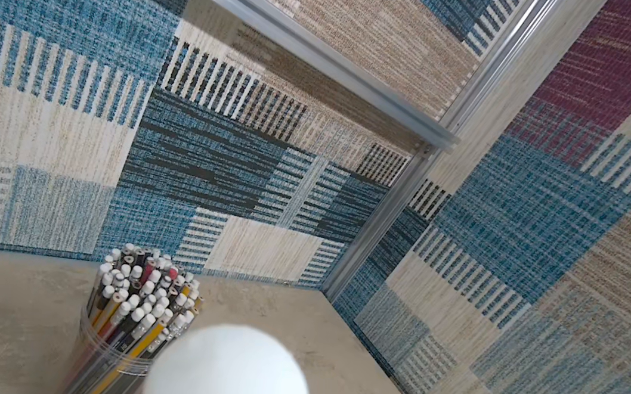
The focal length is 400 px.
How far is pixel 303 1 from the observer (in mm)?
562

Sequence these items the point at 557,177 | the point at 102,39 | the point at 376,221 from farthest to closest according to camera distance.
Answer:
the point at 376,221, the point at 557,177, the point at 102,39

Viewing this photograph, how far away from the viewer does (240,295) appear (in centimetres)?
68.8

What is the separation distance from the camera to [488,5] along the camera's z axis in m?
0.775

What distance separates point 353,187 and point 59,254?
550mm

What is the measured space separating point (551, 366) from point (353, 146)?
1.476ft

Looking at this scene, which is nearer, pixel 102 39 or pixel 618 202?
pixel 102 39

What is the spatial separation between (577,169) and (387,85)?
0.311 meters

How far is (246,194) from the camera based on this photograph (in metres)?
0.680

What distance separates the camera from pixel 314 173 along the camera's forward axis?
752 millimetres

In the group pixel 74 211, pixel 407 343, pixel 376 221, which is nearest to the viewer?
pixel 74 211

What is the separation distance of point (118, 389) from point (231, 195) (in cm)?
42.4

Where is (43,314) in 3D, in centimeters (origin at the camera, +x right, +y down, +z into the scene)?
(-31.1, 12.5, 39.4)

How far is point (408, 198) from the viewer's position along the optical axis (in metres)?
0.901

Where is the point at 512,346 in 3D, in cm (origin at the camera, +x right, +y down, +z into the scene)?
(31.1, 23.6, 73.0)

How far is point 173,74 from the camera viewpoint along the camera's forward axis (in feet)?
1.654

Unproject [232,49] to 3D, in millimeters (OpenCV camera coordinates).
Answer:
(-113, -179, 539)

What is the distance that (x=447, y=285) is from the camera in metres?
0.817

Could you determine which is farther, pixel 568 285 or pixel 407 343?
pixel 407 343

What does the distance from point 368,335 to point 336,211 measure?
266 mm

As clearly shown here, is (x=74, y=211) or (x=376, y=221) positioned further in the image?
(x=376, y=221)

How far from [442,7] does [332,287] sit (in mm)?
542

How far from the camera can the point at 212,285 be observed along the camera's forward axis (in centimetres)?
66.1
